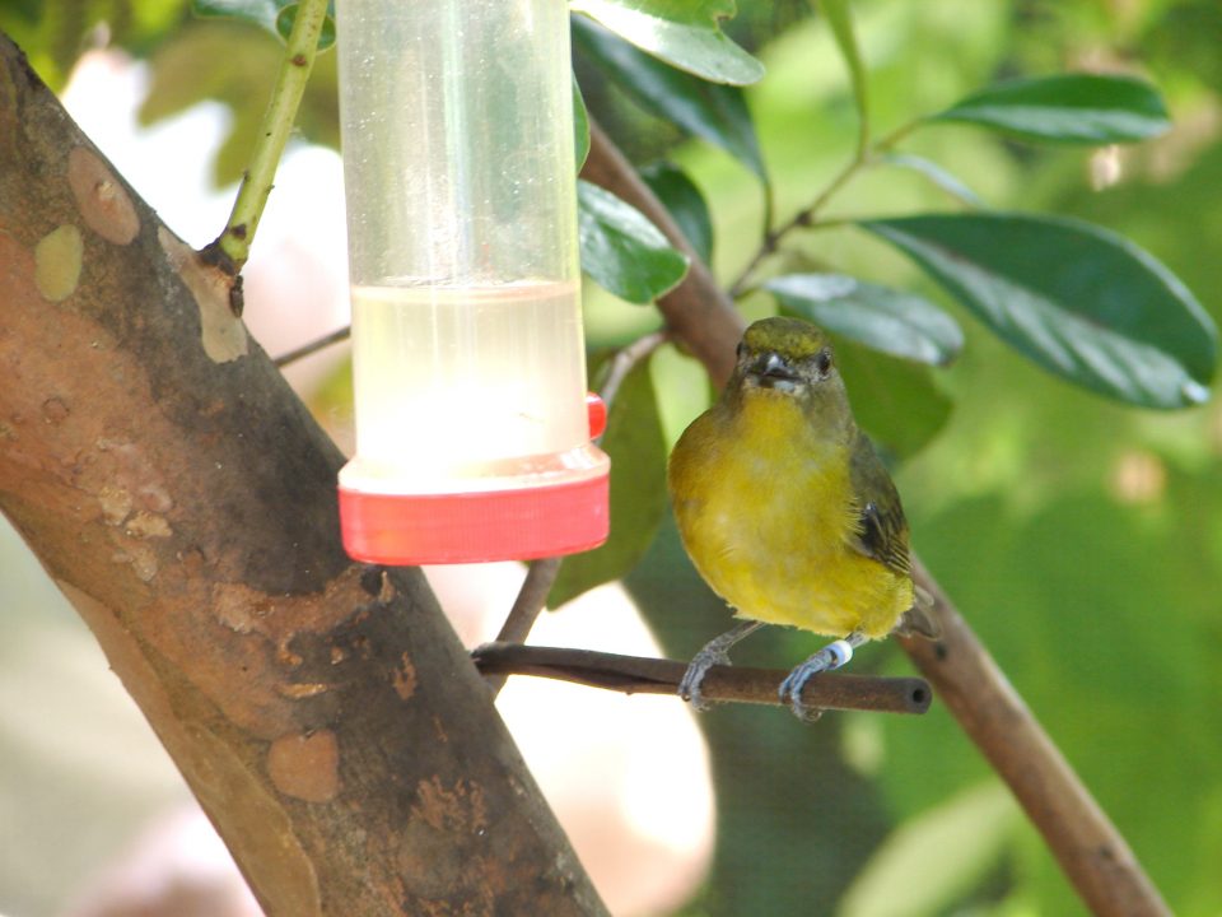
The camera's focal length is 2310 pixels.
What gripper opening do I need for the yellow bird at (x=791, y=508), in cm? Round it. 6 centimeters, roughly.
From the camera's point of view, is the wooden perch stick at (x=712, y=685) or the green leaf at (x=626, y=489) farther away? It's the green leaf.
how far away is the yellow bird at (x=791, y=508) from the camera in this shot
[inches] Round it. I'd say 25 inches.
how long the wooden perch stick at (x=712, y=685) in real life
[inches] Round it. About 4 inches.
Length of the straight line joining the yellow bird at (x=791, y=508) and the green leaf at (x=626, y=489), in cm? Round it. Around 5 centimeters.
